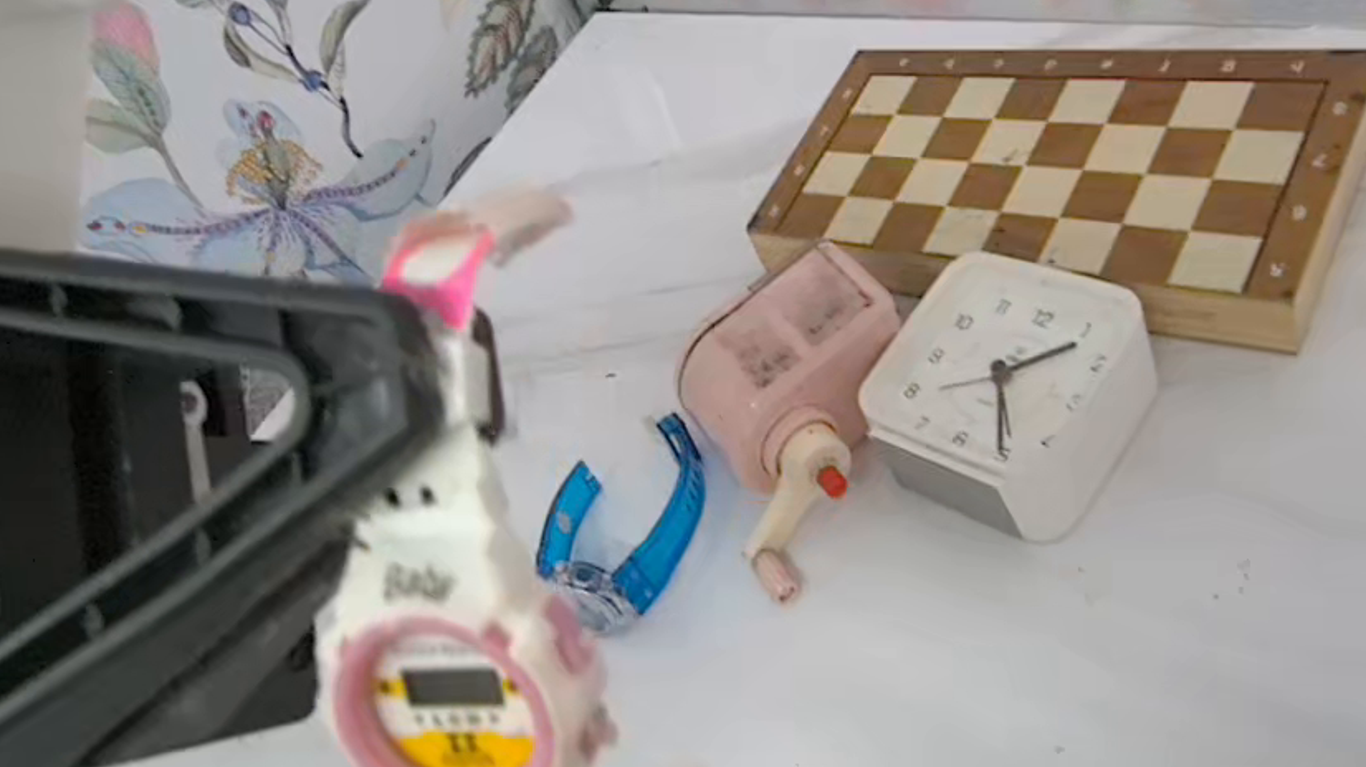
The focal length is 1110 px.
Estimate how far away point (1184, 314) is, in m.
0.416
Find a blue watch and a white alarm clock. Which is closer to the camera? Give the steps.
Blue watch: at (614, 594), depth ≈ 44.5 cm
White alarm clock: at (1011, 387), depth ≈ 40.5 cm
Comparison: 40.5 < 44.5
Closer to the camera: white alarm clock
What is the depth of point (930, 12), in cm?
65.3
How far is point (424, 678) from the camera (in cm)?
12.0
